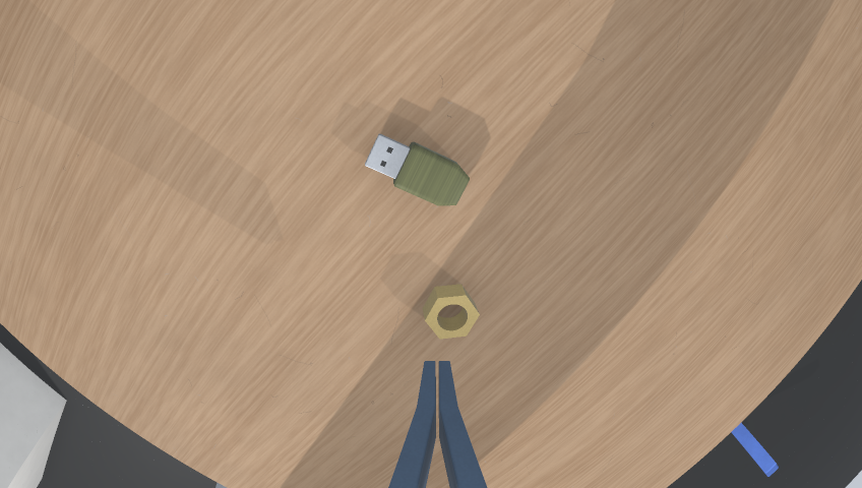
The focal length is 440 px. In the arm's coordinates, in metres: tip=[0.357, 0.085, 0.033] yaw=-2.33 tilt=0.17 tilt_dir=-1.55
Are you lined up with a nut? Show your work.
Nut: at (454, 322)
Spot straight below the gripper: (426, 326)
Offset right in the image ≈ 0.011 m
Offset up in the image ≈ 0.004 m
Image right, in the arm's axes = (cos(yaw), sin(yaw)) = (cos(-2.33), sin(-2.33)) = (-0.688, -0.725)
Image up, in the arm's axes = (-sin(yaw), cos(yaw)) = (0.725, -0.688)
Move = offset right × image right + offset up × image up = 0.011 × (-0.688, -0.725) + 0.004 × (0.725, -0.688) = (-0.005, -0.011) m
Goal = tip + move = (0.357, 0.085) + (-0.005, -0.011) = (0.352, 0.074) m
Length of the move = √((-0.005)² + (-0.011)²) = 0.012 m
Lined up (within 0.02 m)? 0.012 < 0.02, so yes
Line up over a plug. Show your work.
Plug: at (419, 171)
Spot straight below the gripper: (426, 326)
Offset right in the image ≈ -0.002 m
Offset up in the image ≈ 0.069 m
Image right, in the arm's axes = (cos(yaw), sin(yaw)) = (cos(-2.33), sin(-2.33)) = (-0.688, -0.725)
Image up, in the arm's axes = (-sin(yaw), cos(yaw)) = (0.725, -0.688)
Move = offset right × image right + offset up × image up = -0.002 × (-0.688, -0.725) + 0.069 × (0.725, -0.688) = (0.051, -0.046) m
Goal = tip + move = (0.357, 0.085) + (0.051, -0.046) = (0.408, 0.039) m
Length of the move = √(0.051² + (-0.046)²) = 0.069 m
Lined up to begin with (within 0.02 m)? 0.069 ≥ 0.02, so no
